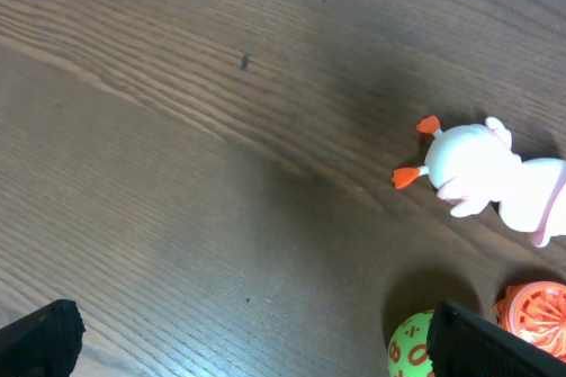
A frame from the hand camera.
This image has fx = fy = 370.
the pink toy lateral side vs the fingertips:
right
the pink toy forward distance from tips along the tool axis:
13.3 cm
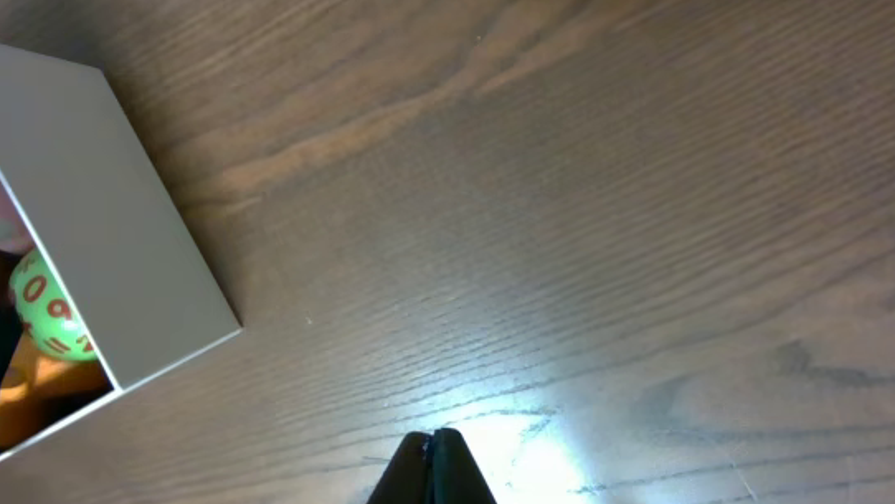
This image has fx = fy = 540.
the green ball lateral side vs the fingertips:
left
the green ball forward distance from tips along the tool axis:
15.2 cm
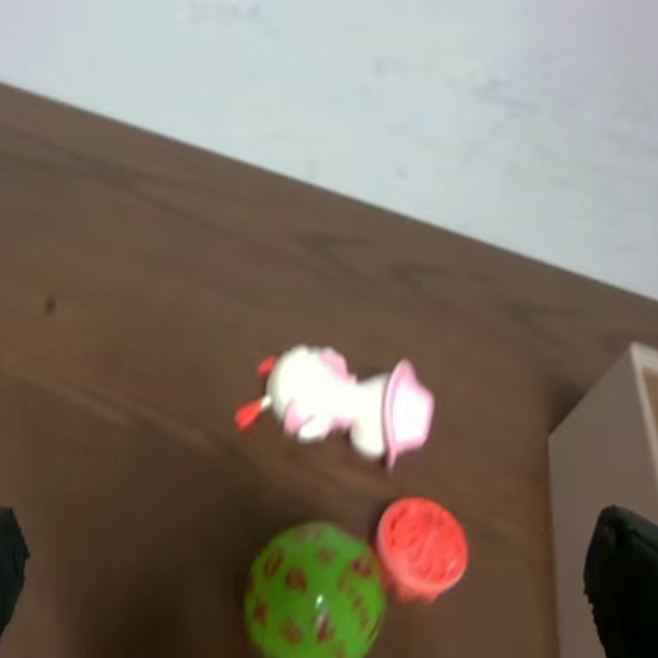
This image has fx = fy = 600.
the green ball lateral side vs the fingertips:
right
the green ball forward distance from tips along the tool axis:
10.4 cm
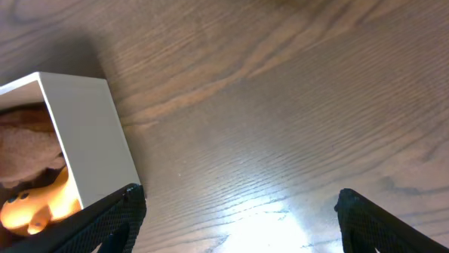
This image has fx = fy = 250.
the brown plush lateral side vs the fingertips:
left
the brown plush forward distance from tips along the tool axis:
18.6 cm
